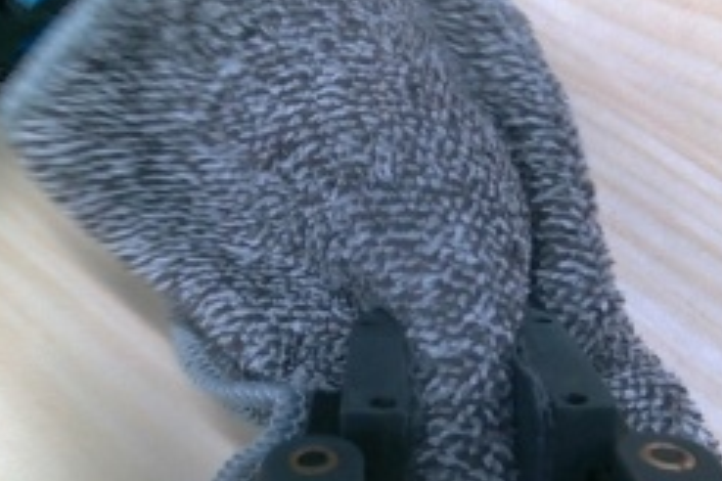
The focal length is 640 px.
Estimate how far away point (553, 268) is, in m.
0.097
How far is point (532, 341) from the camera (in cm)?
8.7
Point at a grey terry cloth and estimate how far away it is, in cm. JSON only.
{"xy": [289, 124], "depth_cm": 9.6}
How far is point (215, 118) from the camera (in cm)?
9.6
